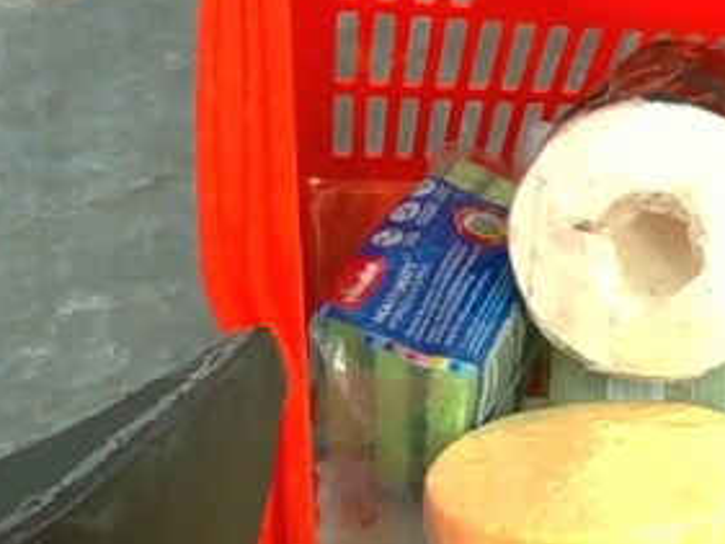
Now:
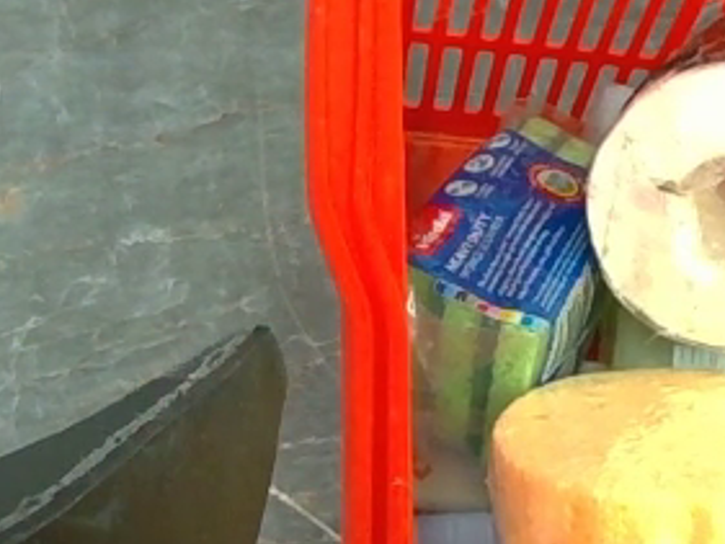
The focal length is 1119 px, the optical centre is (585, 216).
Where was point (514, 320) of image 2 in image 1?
[442, 367]
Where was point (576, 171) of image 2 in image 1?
[501, 213]
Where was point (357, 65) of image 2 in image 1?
[246, 142]
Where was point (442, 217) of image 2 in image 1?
[369, 269]
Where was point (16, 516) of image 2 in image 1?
on the gripper
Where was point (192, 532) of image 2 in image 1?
on the gripper
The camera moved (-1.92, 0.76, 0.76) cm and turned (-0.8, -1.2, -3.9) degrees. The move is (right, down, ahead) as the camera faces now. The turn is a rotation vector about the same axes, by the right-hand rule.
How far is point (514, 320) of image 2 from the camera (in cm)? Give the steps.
Same point in image 1: (442, 367)
Lens distortion: small
With the camera's turn undone = (442, 367) rotated by (0.8, 1.2, 3.9) degrees = (457, 342)
Shift in x = 457 - 514 = -57 px
Pixels from centre = 457 - 585 = -128 px
Depth = (focal length * move right - pixels from centre * move ahead) / shift = (1119 * (-1.92) - (-128) * 0.76) / (-57) = (-2148.48 - (-97.28)) / (-57) = -2051.2 / (-57) = 36.0 cm
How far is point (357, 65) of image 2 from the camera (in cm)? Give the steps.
Same point in image 1: (246, 142)
Lens distortion: small
With the camera's turn undone = (246, 142) rotated by (0.8, 1.2, 3.9) degrees = (277, 105)
Shift in x = 277 - 357 = -80 px
Pixels from centre = 277 - 585 = -308 px
Depth = (focal length * move right - pixels from centre * move ahead) / shift = (1119 * (-1.92) - (-308) * 0.76) / (-80) = (-2148.48 - (-234.08)) / (-80) = -1914.4 / (-80) = 23.9 cm
